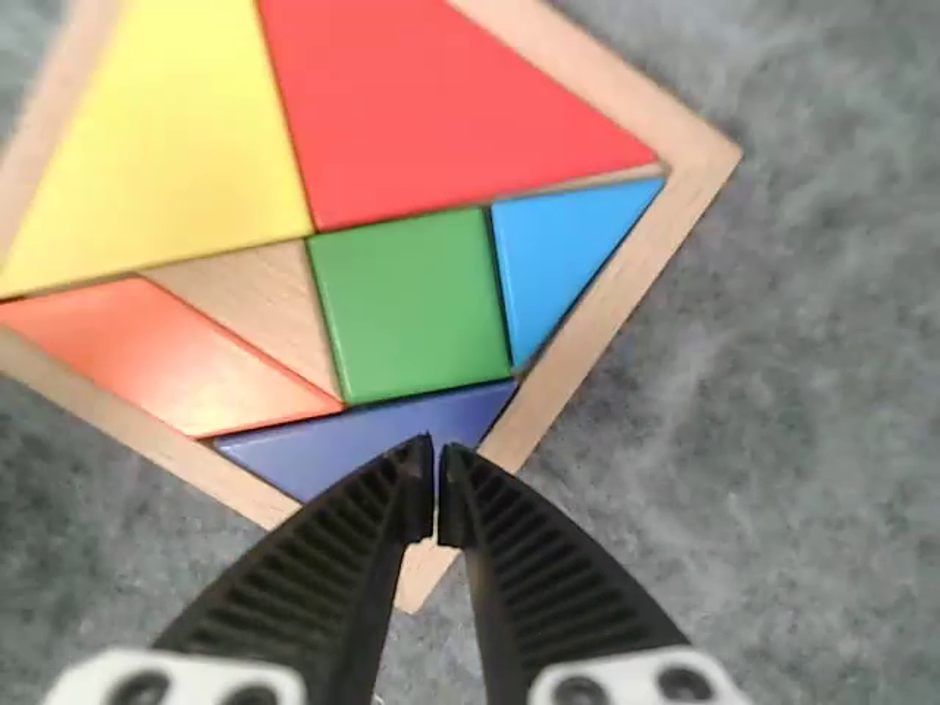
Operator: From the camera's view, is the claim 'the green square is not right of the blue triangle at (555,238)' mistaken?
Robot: no
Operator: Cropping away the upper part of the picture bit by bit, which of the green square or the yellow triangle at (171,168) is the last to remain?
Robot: the green square
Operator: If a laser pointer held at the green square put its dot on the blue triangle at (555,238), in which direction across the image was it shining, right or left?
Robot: right
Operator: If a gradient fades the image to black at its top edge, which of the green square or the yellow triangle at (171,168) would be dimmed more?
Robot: the yellow triangle
